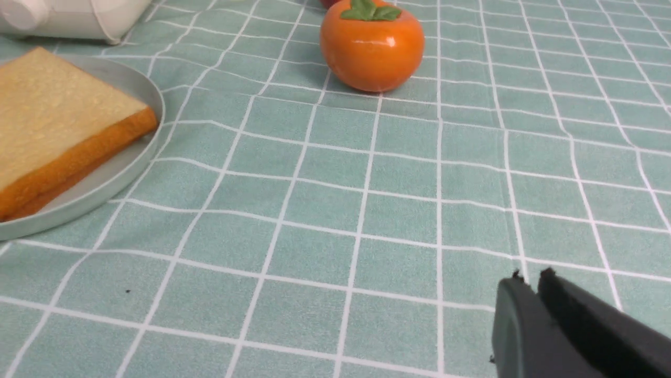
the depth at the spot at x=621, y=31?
518 mm.
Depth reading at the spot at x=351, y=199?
The camera is 304 mm from the spot at x=351, y=199.
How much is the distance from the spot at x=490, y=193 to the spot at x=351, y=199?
About 93 mm.
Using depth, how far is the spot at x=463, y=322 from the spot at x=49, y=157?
It's about 243 mm.
